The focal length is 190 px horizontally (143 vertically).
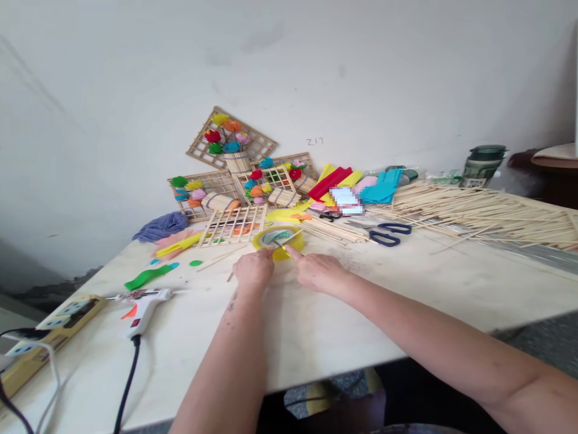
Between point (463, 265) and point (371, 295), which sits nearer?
point (371, 295)

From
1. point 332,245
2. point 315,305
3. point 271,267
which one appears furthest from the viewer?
point 332,245

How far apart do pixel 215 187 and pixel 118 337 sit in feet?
1.868

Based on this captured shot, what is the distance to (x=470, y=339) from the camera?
190mm

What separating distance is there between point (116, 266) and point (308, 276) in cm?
60.7

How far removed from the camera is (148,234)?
2.202 ft

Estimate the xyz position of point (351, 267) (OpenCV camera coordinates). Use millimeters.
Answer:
(130, 138, 381)

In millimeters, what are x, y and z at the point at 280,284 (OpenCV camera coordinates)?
(-14, 176, 377)

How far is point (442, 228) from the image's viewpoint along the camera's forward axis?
42.4cm

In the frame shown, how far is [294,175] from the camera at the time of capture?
2.208ft

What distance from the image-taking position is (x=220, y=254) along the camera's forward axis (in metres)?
0.514

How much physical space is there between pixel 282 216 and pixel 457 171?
0.678m

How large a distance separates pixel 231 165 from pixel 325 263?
57.0cm

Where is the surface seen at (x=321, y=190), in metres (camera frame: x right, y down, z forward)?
(0.114, -0.123, 0.641)

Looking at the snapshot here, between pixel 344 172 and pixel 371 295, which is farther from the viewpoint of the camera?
pixel 344 172

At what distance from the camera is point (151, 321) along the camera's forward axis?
364 millimetres

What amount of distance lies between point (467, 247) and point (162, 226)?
883mm

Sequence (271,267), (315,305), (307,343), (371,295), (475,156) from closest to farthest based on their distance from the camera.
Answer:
(371,295), (307,343), (315,305), (271,267), (475,156)

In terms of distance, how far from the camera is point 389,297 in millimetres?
227

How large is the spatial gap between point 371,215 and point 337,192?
16.3cm

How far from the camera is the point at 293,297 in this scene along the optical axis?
0.342m

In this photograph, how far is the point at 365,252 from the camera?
16.23 inches

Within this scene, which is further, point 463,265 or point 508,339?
point 508,339
